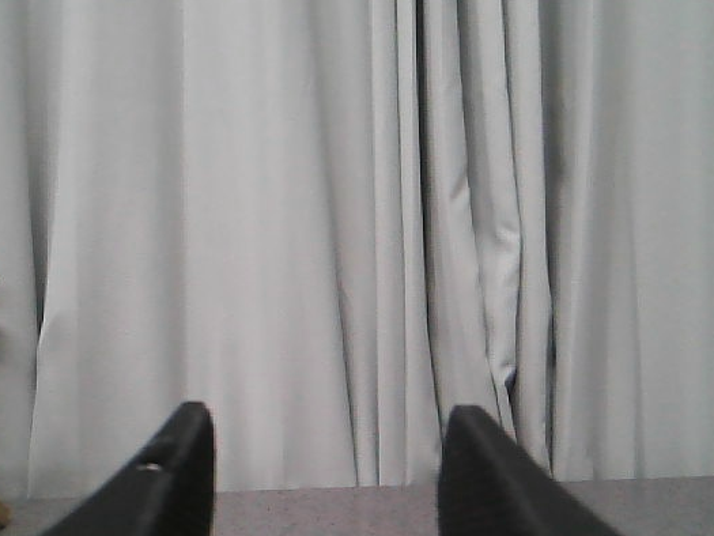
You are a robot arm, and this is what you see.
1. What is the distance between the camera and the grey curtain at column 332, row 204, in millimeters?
About 774mm from the camera.
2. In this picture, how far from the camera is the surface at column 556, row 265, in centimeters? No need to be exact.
Its depth is about 79cm.
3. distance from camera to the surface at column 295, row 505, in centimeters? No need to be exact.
It's 74cm away.
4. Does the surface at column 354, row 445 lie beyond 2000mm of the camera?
No
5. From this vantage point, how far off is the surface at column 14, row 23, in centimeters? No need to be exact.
About 70cm from the camera.
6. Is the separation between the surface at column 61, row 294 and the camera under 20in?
No
